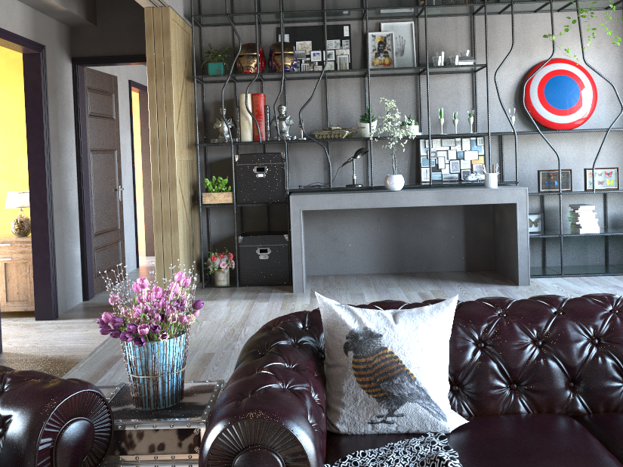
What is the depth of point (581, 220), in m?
6.490
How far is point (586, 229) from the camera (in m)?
6.474
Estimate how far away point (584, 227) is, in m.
6.485
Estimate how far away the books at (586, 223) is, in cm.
649.5
